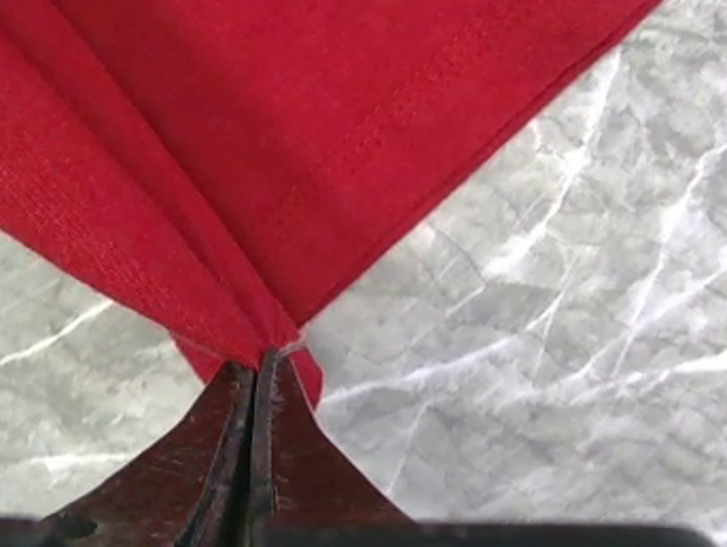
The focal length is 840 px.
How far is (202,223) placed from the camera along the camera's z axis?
7.30 inches

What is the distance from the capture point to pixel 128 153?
18.0 centimetres

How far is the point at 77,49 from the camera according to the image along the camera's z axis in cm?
17.5

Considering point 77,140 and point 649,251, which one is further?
point 649,251

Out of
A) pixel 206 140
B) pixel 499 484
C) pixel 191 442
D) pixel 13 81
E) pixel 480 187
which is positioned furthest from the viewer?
pixel 499 484

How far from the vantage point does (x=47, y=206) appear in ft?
0.566

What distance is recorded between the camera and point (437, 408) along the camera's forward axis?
0.225 m

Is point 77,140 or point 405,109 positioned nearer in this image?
point 77,140

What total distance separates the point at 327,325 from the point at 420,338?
0.082 feet

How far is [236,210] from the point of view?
0.644 ft

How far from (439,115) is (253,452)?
12.3 centimetres

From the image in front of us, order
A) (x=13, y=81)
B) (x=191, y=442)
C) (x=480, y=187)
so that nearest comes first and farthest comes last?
1. (x=191, y=442)
2. (x=13, y=81)
3. (x=480, y=187)

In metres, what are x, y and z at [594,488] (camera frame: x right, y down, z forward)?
(0.065, 0.061, 0.241)

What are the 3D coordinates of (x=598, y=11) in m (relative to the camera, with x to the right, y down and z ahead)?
(0.056, -0.063, 0.205)

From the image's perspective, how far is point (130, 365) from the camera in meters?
0.205

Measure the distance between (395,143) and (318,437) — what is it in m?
0.111

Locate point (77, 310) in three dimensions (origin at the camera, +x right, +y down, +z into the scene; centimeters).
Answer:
(-7.0, 0.9, 19.9)

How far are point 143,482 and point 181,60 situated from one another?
0.122 m

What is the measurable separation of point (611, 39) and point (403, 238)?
69mm

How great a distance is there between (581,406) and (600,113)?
7.9cm

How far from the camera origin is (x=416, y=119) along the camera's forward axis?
0.201 m

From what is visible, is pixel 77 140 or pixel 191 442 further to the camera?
pixel 77 140

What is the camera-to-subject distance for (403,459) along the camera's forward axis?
0.744ft
